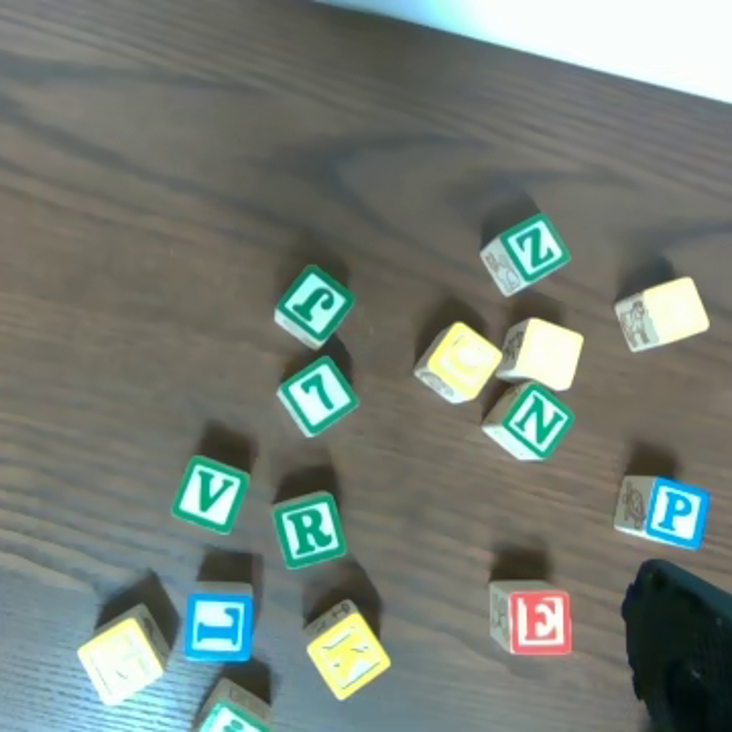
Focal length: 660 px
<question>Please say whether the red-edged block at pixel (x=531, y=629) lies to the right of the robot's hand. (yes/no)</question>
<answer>yes</answer>
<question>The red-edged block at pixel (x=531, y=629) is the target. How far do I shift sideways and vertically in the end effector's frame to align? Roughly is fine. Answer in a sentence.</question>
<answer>To center the red-edged block at pixel (x=531, y=629) on the tool axis, the gripper moves 11cm to the right and 18cm down.</answer>
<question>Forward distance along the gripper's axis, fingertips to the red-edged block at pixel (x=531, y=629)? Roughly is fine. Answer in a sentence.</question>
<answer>In the pointing direction, the distance still to close between the jaws and the red-edged block at pixel (x=531, y=629) is 16cm.</answer>
